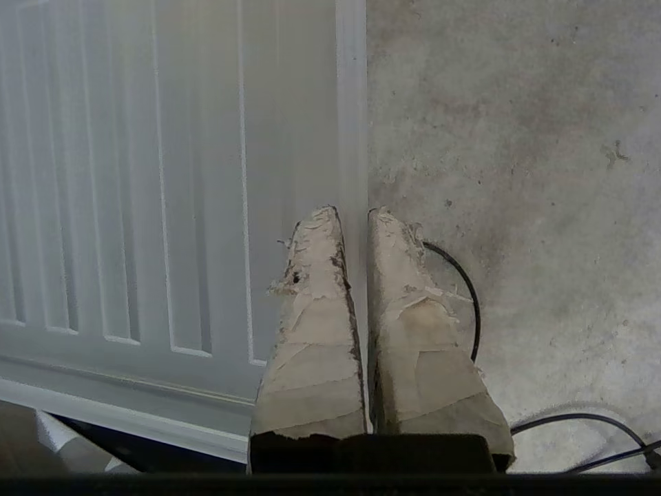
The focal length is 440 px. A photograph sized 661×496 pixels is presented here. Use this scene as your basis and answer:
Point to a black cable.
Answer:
(472, 291)

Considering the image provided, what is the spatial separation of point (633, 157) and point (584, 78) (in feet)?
0.342

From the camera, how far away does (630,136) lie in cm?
50.0

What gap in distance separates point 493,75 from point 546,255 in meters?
0.210

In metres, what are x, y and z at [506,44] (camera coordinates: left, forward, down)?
(-0.189, 0.484, -0.220)

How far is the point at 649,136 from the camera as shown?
0.501m

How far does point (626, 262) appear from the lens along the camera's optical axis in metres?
0.522

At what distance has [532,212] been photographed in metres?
0.509

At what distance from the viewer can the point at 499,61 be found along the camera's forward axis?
48.7 centimetres

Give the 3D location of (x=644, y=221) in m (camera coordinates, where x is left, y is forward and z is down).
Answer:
(-0.357, 0.515, -0.030)

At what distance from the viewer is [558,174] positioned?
50.4 cm

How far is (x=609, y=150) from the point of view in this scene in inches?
19.74

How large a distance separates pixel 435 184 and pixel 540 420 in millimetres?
318

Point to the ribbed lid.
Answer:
(113,172)

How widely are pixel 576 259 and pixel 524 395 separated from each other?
0.571 ft

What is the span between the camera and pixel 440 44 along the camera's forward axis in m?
0.485
